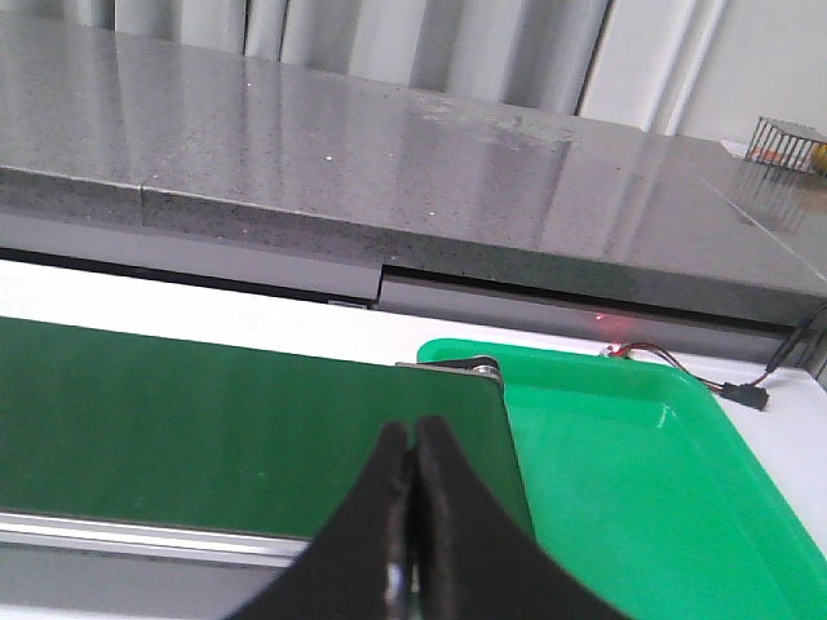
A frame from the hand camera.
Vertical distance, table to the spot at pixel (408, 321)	0.0 cm
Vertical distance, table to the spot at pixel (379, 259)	5.6 cm
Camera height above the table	33.8 cm
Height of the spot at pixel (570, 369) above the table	2.2 cm
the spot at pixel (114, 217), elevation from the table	6.1 cm
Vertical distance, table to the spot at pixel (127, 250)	2.5 cm
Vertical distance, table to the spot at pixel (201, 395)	7.2 cm
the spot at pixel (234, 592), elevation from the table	2.7 cm
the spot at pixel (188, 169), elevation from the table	9.3 cm
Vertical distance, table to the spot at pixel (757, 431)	0.0 cm
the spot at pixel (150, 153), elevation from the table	9.3 cm
